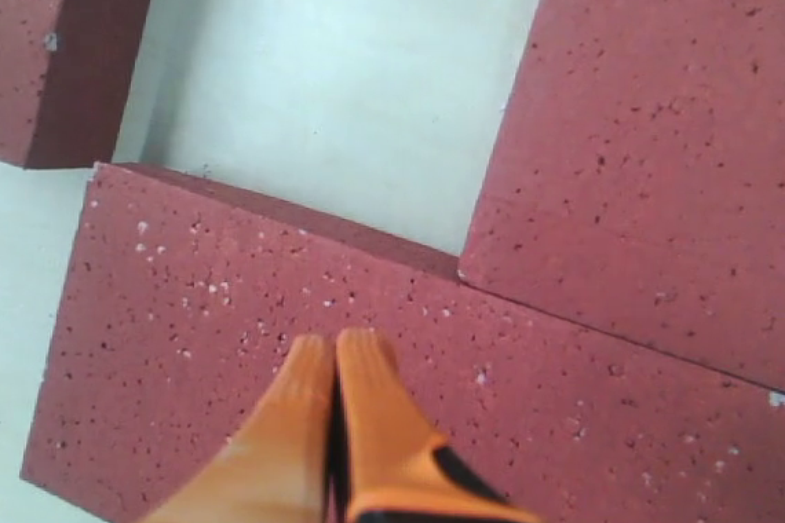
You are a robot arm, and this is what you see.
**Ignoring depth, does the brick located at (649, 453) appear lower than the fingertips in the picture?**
yes

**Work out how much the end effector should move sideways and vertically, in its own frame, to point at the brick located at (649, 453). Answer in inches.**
3.3 inches to the right and 2.2 inches down

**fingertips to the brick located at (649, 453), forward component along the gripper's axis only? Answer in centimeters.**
about 4.7 centimeters

